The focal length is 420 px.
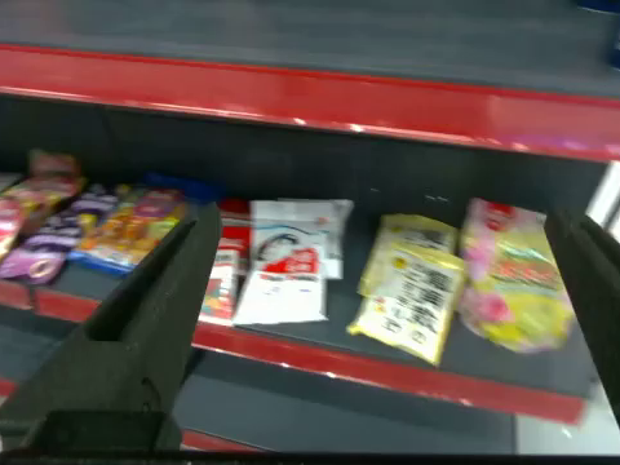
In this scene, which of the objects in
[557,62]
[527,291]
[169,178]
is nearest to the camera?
[557,62]

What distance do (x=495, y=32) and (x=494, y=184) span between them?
1.209 ft

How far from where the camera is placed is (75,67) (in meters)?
0.375

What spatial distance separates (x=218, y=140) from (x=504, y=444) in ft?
2.760

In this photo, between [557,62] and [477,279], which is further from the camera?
[477,279]

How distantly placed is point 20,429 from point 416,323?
58.7cm

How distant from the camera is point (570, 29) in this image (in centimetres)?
35.2

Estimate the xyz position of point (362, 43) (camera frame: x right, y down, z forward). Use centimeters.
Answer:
(4.4, -15.7, 34.9)

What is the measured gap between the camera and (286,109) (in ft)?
1.081

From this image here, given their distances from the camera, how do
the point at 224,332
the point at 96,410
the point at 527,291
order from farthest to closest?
1. the point at 224,332
2. the point at 527,291
3. the point at 96,410

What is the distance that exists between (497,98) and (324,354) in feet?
1.469

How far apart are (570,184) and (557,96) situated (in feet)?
1.456

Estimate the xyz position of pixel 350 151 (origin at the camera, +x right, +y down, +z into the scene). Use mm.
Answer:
(71, -137, 723)

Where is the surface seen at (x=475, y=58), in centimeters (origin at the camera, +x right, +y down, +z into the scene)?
(12.8, -13.4, 31.6)

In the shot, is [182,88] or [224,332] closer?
[182,88]

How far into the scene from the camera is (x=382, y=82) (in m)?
0.302

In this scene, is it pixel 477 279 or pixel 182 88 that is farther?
pixel 477 279

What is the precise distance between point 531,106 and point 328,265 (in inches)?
17.66

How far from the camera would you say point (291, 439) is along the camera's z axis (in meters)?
0.920

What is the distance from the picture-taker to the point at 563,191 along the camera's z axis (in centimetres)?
65.2

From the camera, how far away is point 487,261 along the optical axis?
0.544 m

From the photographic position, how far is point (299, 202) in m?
0.755

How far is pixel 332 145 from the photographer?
0.726 meters
